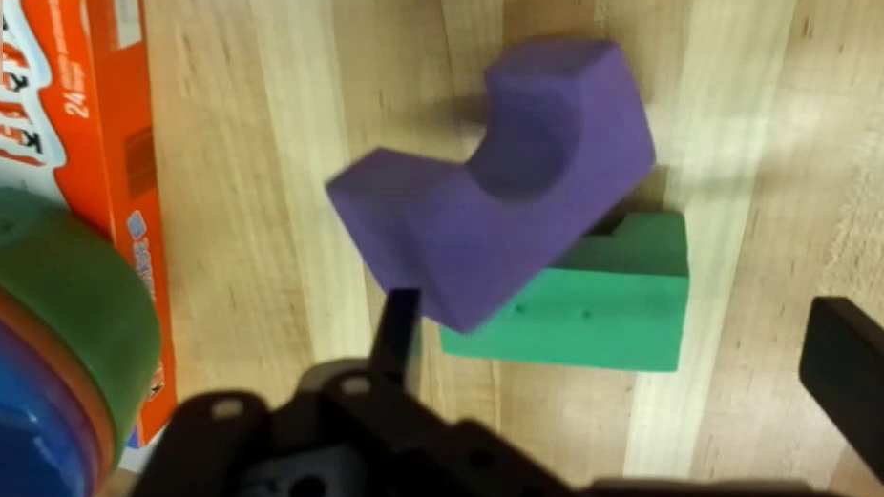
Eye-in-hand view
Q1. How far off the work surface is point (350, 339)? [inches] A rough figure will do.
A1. 0

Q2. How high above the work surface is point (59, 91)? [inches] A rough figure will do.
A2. 1

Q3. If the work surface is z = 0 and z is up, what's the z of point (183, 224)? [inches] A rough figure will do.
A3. 0

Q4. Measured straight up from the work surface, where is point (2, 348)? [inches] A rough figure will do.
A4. 3

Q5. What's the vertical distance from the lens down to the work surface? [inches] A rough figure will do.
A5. 8

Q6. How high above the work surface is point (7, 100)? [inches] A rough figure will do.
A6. 1

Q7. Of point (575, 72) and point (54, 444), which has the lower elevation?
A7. point (575, 72)

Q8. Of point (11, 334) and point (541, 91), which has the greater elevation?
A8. point (11, 334)

